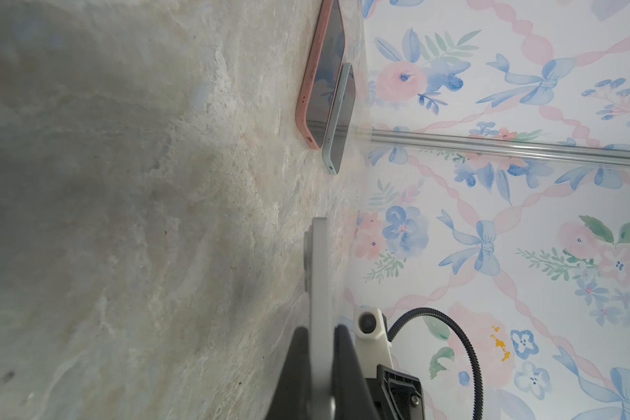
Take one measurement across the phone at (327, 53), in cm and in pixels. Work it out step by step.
Physical size ≈ 15.2 cm
Edges: (306, 139), (339, 5)
Size in the image = √((339 − 306)² + (139 − 5)²) = 138 px
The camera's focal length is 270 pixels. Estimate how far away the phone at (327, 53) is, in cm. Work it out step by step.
Distance = focal length × physical size / size in the image = 270 × 15.2 / 138 = 29.7 cm
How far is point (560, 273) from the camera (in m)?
0.685
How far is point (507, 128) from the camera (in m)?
0.746
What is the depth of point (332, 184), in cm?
43.5
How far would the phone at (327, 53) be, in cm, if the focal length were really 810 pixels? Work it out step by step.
Distance = focal length × physical size / size in the image = 810 × 15.2 / 138 = 89.2 cm
